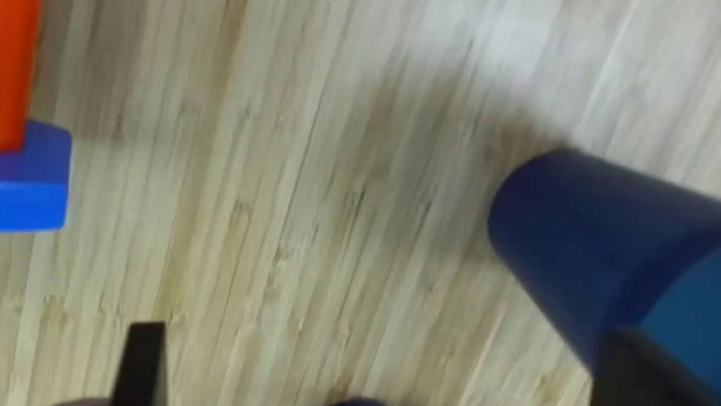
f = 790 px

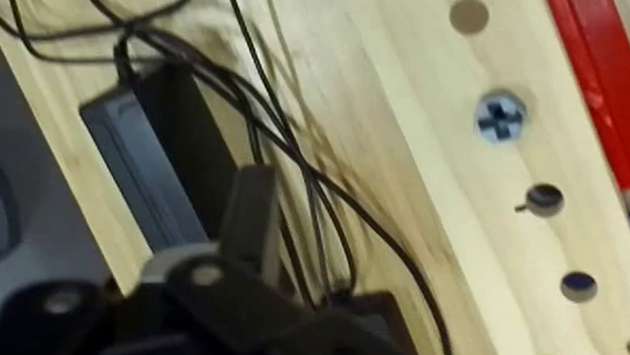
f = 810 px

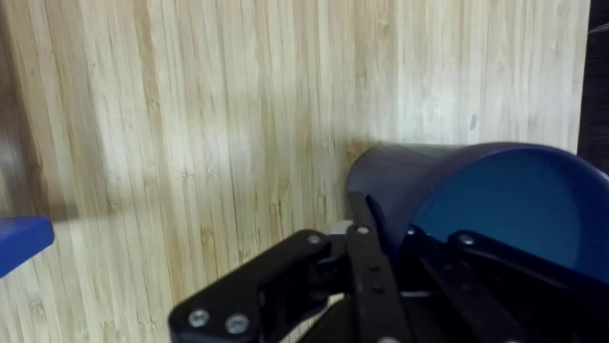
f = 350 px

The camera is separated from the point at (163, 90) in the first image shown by 0.31 meters.
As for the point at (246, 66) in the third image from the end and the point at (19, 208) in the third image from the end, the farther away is the point at (246, 66) in the third image from the end.
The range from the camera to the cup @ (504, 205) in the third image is 0.17 meters.
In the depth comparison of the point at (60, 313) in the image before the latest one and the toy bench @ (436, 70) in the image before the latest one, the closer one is the point at (60, 313) in the image before the latest one.
